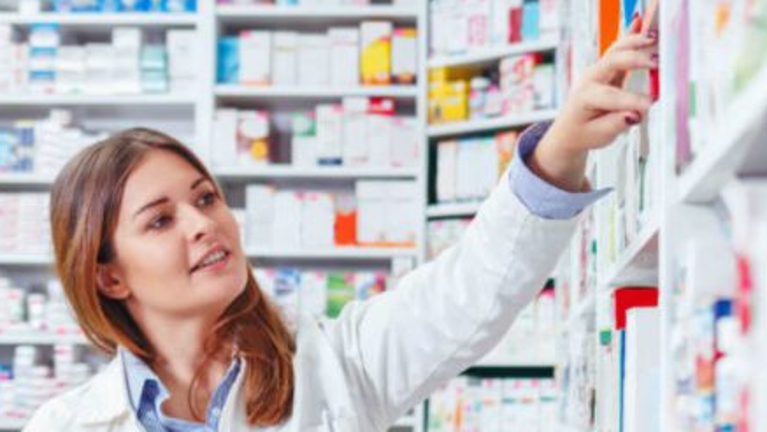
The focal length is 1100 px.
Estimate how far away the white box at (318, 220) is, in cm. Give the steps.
Endpoints: (318, 192), (317, 248)
True size ≈ 26.1 cm
Size in pixels = √((318 - 317)² + (248 - 192)²) = 56 px
Depth = focal length × true size / size in pixels = 1100 × 26.1 / 56 = 512.7 cm
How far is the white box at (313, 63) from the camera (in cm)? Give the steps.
Endpoints: (313, 33), (313, 86)
True size ≈ 24.8 cm
Size in pixels = 86 - 33 = 53 px
Depth = focal length × true size / size in pixels = 1100 × 24.8 / 53 = 514.7 cm
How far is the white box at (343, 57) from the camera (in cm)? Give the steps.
Endpoints: (343, 27), (345, 86)
True size ≈ 27.7 cm
Size in pixels = √((345 - 343)² + (86 - 27)²) = 59 px
Depth = focal length × true size / size in pixels = 1100 × 27.7 / 59 = 516.4 cm
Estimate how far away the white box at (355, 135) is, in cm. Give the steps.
Endpoints: (355, 97), (355, 165)
True size ≈ 31.8 cm
Size in pixels = 165 - 97 = 68 px
Depth = focal length × true size / size in pixels = 1100 × 31.8 / 68 = 514.4 cm
